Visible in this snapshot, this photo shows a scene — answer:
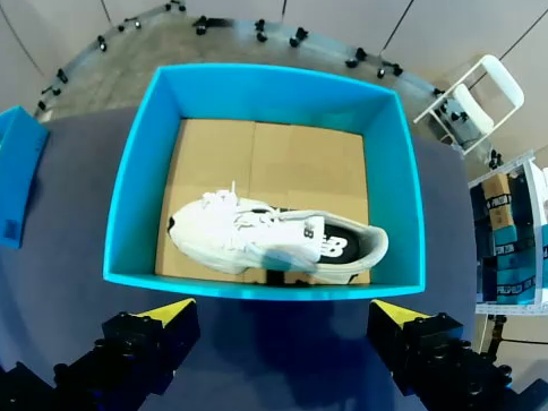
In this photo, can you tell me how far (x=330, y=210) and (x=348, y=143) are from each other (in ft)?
0.467

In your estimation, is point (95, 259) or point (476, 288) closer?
point (95, 259)

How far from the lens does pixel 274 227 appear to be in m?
0.274

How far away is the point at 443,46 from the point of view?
115.7 centimetres

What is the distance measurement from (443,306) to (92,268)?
0.684 meters

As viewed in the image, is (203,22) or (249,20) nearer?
(203,22)

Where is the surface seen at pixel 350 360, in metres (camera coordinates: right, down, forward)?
(0.128, 0.263, 0.328)

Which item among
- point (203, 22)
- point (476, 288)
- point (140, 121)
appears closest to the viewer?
point (140, 121)

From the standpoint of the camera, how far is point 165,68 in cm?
28.5

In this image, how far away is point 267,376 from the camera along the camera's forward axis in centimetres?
31.1

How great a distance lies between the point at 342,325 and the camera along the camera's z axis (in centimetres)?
34.5

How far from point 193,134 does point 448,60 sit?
2028mm

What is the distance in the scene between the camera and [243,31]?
1.601 metres

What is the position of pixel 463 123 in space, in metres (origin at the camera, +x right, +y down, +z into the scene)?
(1.758, -0.799, 1.616)

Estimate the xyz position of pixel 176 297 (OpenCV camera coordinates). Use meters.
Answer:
(-0.156, 0.142, 0.334)

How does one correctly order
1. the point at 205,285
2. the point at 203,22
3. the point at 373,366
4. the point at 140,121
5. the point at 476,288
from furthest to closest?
the point at 203,22, the point at 476,288, the point at 373,366, the point at 140,121, the point at 205,285

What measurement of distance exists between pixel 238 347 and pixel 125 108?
52.6 centimetres

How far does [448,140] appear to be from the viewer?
1.451 metres

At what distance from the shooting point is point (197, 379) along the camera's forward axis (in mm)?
297

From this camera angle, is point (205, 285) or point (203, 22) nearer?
point (205, 285)

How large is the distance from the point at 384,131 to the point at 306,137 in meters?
0.143

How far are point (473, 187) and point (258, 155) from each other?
137.9 centimetres

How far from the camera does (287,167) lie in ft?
1.340
